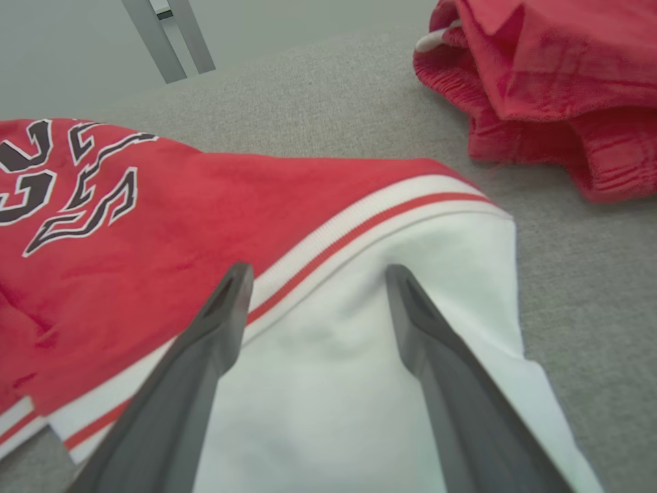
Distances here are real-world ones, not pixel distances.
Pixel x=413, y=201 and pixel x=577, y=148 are 67 millimetres apart.
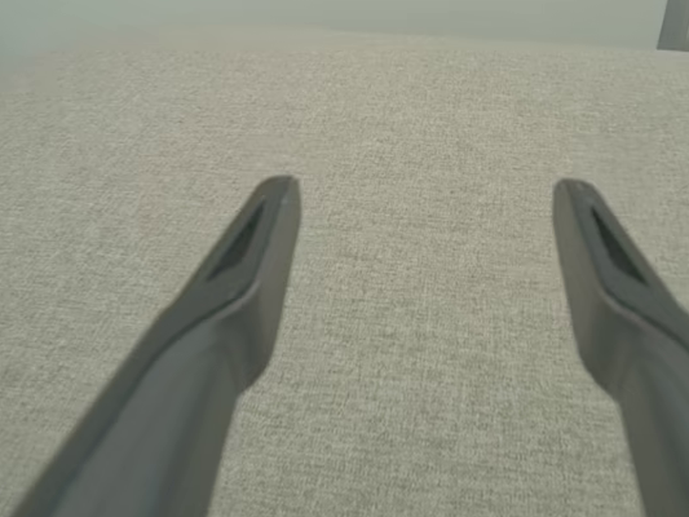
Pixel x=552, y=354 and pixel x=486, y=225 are 69 millimetres apart.
